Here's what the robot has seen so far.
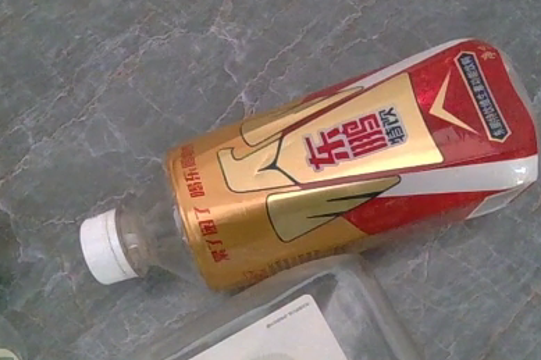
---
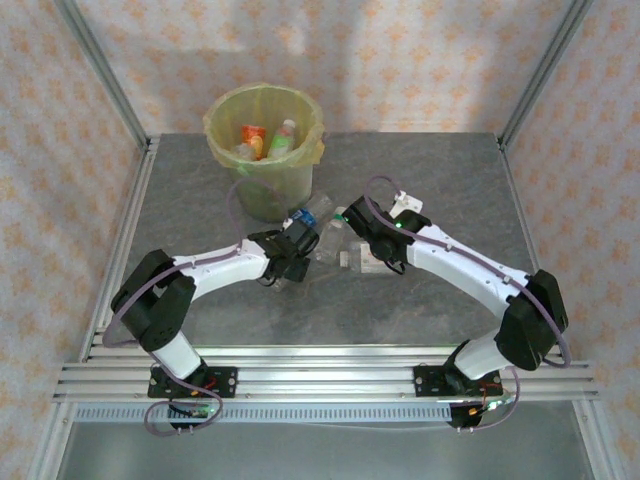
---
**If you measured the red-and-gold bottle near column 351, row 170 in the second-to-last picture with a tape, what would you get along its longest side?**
18.0 cm

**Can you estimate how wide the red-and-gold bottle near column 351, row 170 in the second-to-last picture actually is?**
6.0 cm

